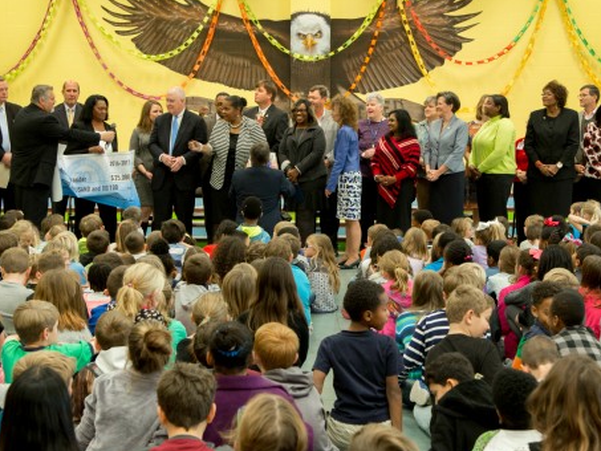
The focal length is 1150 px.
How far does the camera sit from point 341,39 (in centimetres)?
1507

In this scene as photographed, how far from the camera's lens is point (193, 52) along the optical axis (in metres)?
15.2

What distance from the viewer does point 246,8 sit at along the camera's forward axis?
15044mm

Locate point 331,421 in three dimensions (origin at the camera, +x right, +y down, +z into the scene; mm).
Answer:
(137, 876, 5153)

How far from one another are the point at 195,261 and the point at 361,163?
4.83m

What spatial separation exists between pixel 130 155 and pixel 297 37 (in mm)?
4760

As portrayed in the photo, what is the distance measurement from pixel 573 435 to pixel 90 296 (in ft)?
11.7

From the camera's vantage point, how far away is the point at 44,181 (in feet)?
34.1

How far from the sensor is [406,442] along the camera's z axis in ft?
10.1

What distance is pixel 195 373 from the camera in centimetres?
373

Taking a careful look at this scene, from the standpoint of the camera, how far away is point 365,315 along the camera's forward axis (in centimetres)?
502

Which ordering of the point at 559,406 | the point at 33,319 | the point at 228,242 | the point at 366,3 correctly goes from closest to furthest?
the point at 559,406, the point at 33,319, the point at 228,242, the point at 366,3

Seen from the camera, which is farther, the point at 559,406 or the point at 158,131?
the point at 158,131

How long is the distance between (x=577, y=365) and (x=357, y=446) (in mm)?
818

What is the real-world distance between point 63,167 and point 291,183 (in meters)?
2.09

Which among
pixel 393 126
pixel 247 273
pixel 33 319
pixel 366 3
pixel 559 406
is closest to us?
pixel 559 406

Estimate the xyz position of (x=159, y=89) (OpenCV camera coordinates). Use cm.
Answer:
(-185, -179, 1521)

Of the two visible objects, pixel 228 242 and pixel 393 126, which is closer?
pixel 228 242

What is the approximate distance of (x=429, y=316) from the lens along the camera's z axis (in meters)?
5.66

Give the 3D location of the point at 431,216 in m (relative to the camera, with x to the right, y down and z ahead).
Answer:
(1.17, -0.08, 10.27)

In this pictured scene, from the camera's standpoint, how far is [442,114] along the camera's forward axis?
10.8 m

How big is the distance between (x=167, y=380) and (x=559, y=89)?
7660 mm

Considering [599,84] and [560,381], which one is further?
[599,84]
